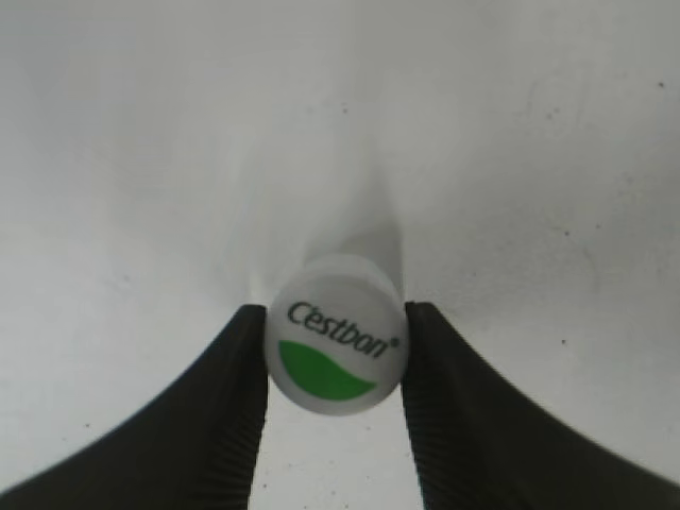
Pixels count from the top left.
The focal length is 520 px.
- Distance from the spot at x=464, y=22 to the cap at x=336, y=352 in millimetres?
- Roughly 75 mm.
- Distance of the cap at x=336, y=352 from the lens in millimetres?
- Roughly 98 mm.
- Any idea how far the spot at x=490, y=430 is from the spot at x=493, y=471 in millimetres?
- Roughly 10 mm.
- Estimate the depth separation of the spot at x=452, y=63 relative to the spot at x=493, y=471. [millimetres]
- Roughly 54 mm.
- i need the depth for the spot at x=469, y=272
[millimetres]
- Roughly 127 mm.
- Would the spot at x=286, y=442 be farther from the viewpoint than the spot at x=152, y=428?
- Yes.
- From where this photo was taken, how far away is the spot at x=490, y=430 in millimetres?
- Roughly 71 mm.
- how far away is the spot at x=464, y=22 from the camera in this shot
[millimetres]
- Roughly 114 mm.
